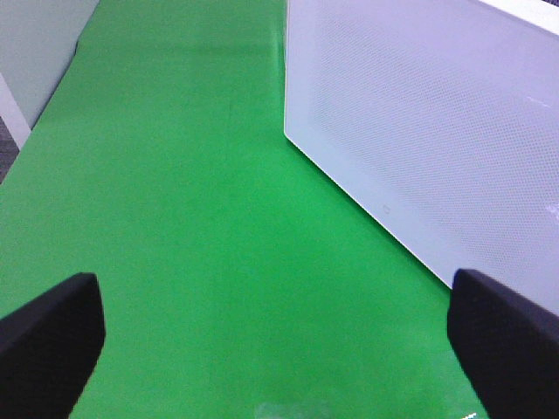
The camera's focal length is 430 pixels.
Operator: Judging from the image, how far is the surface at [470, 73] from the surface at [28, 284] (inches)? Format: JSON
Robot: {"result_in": 16.1}
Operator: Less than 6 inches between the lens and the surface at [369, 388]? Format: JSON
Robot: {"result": false}
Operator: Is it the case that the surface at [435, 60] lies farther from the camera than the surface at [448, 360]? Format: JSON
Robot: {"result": false}
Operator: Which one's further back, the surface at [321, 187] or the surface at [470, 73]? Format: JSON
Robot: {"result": "surface at [321, 187]"}
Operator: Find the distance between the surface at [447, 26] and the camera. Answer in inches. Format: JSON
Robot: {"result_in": 10.7}
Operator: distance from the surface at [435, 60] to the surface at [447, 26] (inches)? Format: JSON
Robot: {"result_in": 1.0}
